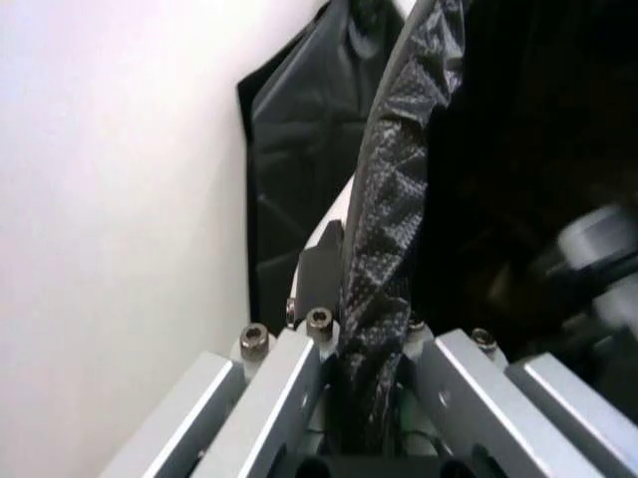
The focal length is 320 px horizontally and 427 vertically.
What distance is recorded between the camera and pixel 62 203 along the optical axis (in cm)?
33.7

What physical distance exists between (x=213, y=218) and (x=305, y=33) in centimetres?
19.9

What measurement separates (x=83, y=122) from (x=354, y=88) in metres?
0.299

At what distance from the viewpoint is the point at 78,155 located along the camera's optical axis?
333mm

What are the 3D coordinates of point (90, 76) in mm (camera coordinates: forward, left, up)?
(322, 229, 124)

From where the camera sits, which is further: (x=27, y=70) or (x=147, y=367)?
(x=147, y=367)

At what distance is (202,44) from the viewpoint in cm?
35.3

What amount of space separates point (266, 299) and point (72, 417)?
0.258 m

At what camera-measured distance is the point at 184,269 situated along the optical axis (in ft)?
1.311

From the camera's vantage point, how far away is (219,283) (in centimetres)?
42.1

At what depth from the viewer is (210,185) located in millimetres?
390

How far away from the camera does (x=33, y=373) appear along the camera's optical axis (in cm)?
36.3

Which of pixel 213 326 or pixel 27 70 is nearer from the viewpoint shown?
pixel 27 70

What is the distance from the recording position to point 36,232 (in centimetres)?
33.4

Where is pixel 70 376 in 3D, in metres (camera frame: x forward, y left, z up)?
(0.378, 0.293, -0.121)

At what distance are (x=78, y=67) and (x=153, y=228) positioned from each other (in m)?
0.139

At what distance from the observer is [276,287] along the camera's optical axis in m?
0.408

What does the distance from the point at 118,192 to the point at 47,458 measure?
264 millimetres

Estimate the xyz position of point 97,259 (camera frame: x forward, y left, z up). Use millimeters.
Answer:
(361, 249, -16)

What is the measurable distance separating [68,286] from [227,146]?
0.693 feet
